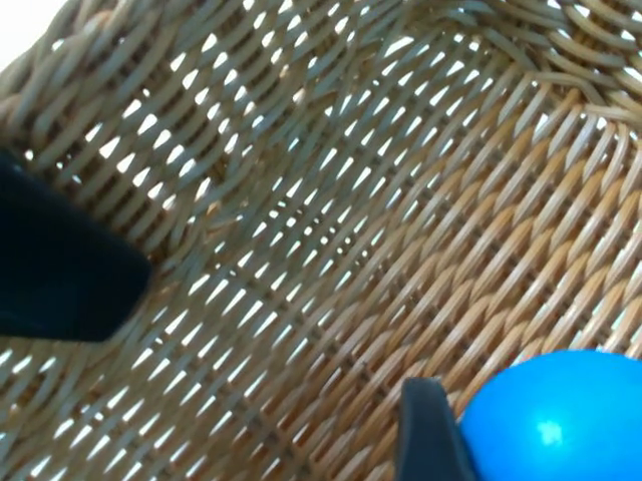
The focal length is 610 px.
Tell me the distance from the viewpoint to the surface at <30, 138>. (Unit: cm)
About 13.3cm
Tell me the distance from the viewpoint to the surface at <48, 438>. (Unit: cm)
About 16.0cm
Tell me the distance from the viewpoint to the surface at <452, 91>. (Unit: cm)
About 18.5cm
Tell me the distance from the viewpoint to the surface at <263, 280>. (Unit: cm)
About 17.3cm
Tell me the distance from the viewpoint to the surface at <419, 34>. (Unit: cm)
About 18.4cm
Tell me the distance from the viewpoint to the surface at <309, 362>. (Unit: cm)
About 16.6cm
